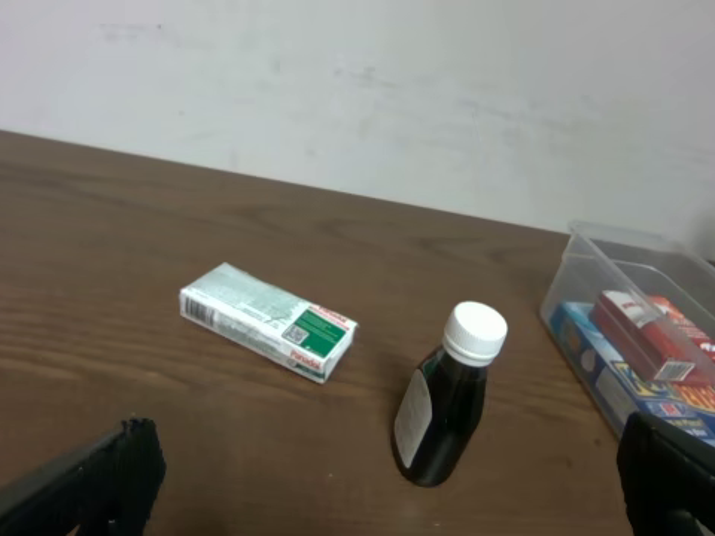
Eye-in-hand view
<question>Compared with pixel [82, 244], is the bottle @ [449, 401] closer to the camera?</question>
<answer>yes</answer>
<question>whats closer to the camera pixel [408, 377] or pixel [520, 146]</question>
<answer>pixel [408, 377]</answer>
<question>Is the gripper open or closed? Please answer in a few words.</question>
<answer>The gripper is open.</answer>
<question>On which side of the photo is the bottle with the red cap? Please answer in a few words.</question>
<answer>The bottle's cap is white; it is right of centre.</answer>
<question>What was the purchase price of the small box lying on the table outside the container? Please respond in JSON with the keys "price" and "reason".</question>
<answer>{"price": null, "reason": "The purchase price cannot be determined from the photo."}</answer>
